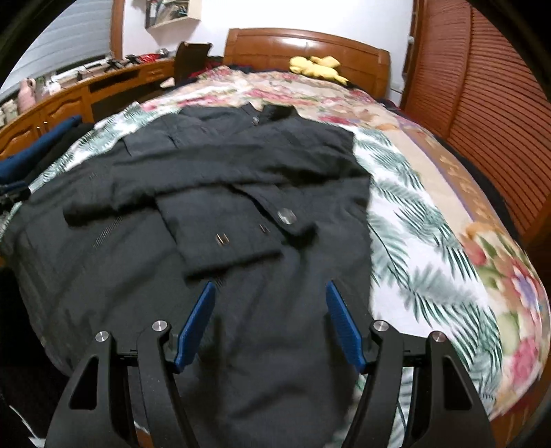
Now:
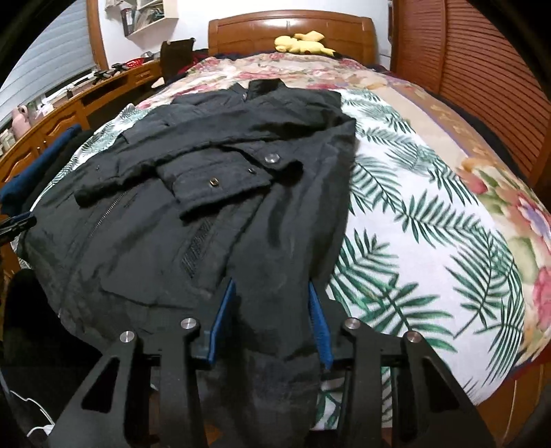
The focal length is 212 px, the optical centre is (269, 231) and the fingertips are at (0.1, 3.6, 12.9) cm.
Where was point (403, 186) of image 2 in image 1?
[409, 256]
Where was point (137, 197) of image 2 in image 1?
[133, 230]
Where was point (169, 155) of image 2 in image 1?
[172, 188]
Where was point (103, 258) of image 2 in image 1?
[94, 304]
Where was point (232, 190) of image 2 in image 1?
[244, 254]
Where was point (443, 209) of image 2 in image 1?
[444, 284]
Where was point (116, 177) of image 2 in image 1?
[111, 201]
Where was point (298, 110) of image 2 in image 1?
[315, 154]
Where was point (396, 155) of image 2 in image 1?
[405, 216]
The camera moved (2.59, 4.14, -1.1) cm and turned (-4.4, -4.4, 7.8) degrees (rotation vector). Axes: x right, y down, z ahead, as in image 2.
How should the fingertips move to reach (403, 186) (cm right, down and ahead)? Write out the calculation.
Match in image 1: (409, 256)
Lens distortion: too large to triangulate
Depth by eye ≈ 20.0 cm
Right of the camera ≈ 15.1 cm
Down from the camera ≈ -5.1 cm
From the fingertips = (right, down, depth) − fingertips = (15.1, -5.1, 20.0) − (0.1, 3.6, 12.9) = (15.0, -8.7, 7.1) cm
If I closed now, would that point be between the fingertips? no
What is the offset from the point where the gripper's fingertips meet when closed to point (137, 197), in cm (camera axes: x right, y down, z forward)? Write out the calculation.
Match in image 1: (133, 230)
Lens distortion: too large to triangulate
Depth by eye ≈ 20.0 cm
Right of the camera ≈ -14.7 cm
Down from the camera ≈ -3.8 cm
From the fingertips = (right, down, depth) − fingertips = (-14.7, -3.8, 20.0) − (0.1, 3.6, 12.9) = (-14.8, -7.4, 7.1) cm
If I closed now, would that point be between the fingertips? no
